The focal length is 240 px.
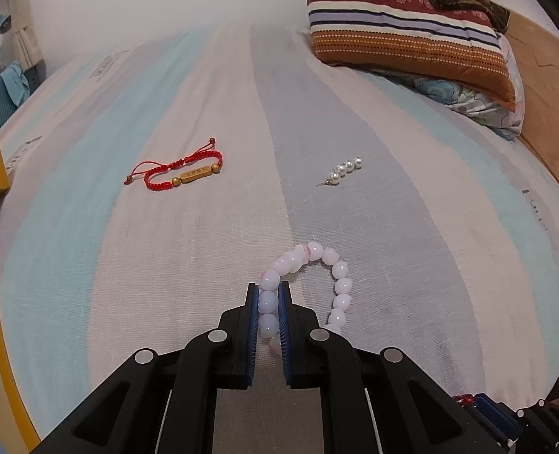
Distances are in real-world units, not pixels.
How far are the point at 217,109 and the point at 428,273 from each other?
1.056 ft

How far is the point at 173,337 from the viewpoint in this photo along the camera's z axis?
0.119m

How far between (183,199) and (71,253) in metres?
0.111

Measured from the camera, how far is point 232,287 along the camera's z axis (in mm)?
143

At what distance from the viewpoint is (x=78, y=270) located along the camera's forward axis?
13.3 cm

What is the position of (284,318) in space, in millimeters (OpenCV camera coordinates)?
(2, 37, 90)

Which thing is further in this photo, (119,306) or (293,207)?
(293,207)

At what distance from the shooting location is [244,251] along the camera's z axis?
0.159 m

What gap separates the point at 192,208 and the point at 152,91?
35.8 centimetres

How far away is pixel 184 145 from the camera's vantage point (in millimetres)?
233

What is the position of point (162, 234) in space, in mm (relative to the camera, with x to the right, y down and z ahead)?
(-87, 5, 161)

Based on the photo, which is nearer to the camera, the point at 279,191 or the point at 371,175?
the point at 279,191

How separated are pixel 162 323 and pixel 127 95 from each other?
1.561 ft

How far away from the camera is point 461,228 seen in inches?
7.75

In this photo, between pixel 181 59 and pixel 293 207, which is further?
pixel 181 59

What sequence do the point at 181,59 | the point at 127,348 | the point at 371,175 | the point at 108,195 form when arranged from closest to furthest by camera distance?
1. the point at 127,348
2. the point at 108,195
3. the point at 371,175
4. the point at 181,59

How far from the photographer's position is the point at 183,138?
245 mm

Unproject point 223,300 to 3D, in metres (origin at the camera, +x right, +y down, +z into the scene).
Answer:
(-0.034, 0.045, 0.137)

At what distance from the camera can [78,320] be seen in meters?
0.111

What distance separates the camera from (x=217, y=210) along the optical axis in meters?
0.179

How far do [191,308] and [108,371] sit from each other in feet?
0.239

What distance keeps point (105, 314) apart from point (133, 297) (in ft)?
0.083

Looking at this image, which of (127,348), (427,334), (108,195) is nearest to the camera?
(127,348)
